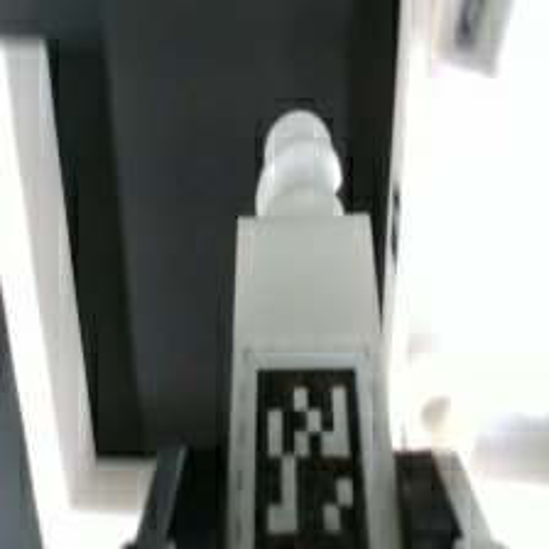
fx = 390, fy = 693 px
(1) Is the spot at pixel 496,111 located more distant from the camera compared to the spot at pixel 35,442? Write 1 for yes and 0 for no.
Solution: 0
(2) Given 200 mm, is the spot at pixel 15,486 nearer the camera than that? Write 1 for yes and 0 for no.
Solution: 0
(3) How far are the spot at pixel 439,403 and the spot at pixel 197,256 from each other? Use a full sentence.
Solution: The 3D distance between the spot at pixel 439,403 and the spot at pixel 197,256 comes to 145 mm.
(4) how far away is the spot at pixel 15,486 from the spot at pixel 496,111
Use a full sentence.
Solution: A straight line from the spot at pixel 496,111 to the spot at pixel 15,486 would be 320 mm long.
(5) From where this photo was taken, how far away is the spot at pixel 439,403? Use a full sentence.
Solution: Relative to the camera, the spot at pixel 439,403 sits at a depth of 219 mm.
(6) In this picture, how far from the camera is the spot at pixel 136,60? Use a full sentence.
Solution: From the lens, the spot at pixel 136,60 is about 206 mm away.
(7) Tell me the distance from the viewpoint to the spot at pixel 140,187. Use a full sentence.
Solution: From the viewpoint of this photo, the spot at pixel 140,187 is 218 mm away.
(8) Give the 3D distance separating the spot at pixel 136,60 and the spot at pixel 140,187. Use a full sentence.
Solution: The straight-line distance between the spot at pixel 136,60 and the spot at pixel 140,187 is 38 mm.
